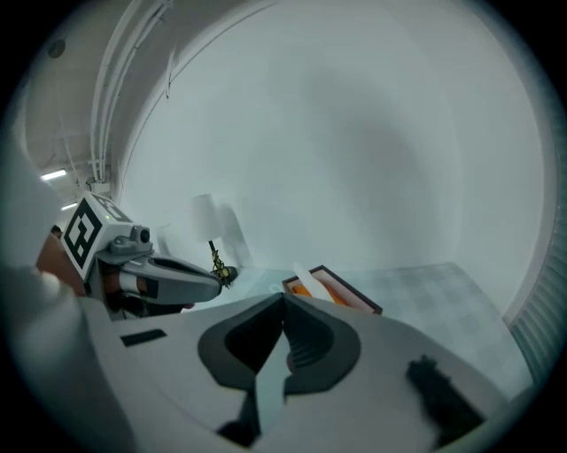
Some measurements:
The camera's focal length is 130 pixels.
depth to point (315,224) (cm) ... 44.8
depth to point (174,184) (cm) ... 69.6
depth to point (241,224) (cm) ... 56.8
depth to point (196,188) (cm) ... 62.0
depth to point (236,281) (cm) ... 52.7
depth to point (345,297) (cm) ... 25.8
